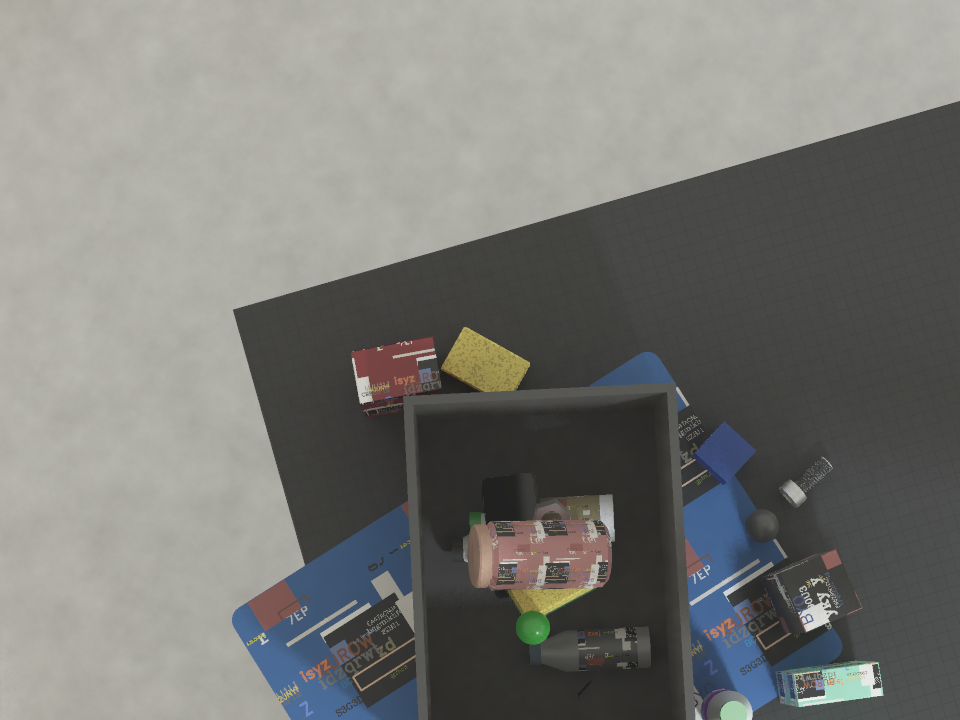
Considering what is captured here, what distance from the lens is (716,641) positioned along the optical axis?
304.2 cm

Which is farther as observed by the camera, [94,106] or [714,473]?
[94,106]

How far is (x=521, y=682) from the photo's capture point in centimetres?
303.4

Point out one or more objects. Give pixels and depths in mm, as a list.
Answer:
- bolt [804, 482]: 3039 mm
- box [829, 683]: 2861 mm

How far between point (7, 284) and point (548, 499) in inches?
50.42

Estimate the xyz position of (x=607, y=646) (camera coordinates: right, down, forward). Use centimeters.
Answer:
(14.7, 33.0, 299.1)

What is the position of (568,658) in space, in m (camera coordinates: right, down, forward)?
(0.102, 0.344, 2.991)

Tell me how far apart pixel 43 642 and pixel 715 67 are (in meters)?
1.340

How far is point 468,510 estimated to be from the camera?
10.024 feet

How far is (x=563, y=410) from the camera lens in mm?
3019

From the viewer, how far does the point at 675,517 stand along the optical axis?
111.72 inches

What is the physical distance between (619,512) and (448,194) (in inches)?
40.30

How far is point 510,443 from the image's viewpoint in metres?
3.064

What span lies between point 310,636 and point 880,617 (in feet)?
2.194

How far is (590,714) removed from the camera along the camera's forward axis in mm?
3030

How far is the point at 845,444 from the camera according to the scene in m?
3.068

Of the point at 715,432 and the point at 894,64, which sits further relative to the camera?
the point at 894,64

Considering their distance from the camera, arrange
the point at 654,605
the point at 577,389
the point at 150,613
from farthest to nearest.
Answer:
the point at 150,613 → the point at 654,605 → the point at 577,389
